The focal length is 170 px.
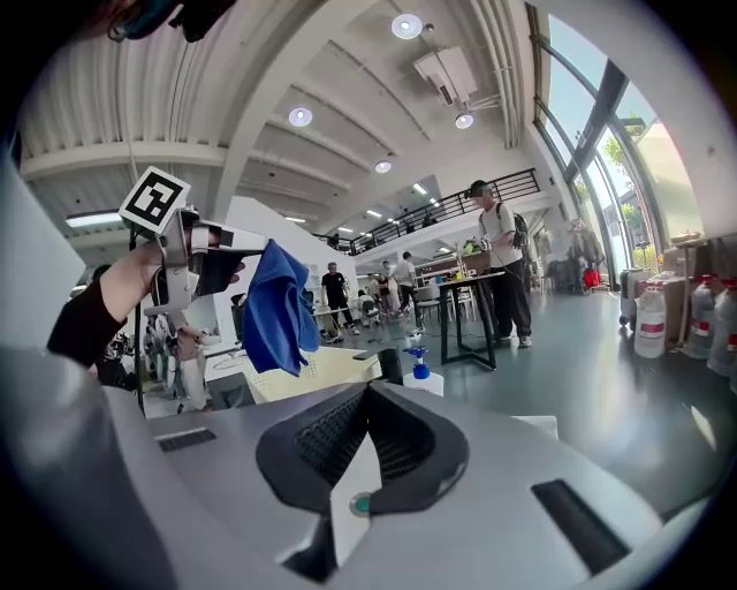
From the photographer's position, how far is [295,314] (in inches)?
8.46

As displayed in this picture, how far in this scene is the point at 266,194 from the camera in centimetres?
610.1

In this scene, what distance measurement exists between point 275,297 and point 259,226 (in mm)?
4480

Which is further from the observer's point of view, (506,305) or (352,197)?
(352,197)

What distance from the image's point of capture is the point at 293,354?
209 mm

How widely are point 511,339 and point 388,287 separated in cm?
369.6

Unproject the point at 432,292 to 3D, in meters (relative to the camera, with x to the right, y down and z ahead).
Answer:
(1.078, -0.116, 2.909)

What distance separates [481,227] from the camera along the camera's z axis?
5.437 ft

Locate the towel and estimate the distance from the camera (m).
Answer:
(275, 305), 0.199 m

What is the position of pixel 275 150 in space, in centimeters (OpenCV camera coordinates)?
(-317.8, -502.4, 441.8)

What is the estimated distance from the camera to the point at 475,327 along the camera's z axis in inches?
88.58

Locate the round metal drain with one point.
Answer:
(361, 502)

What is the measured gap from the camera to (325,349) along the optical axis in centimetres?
54.6

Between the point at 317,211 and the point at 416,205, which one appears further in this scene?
the point at 317,211

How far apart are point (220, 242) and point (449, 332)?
2659 mm

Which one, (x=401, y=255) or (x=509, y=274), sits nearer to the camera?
(x=509, y=274)

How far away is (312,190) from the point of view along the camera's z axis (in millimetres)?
6843

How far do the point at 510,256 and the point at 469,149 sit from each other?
579.0 centimetres

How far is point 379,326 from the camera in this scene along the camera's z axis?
4.021 meters
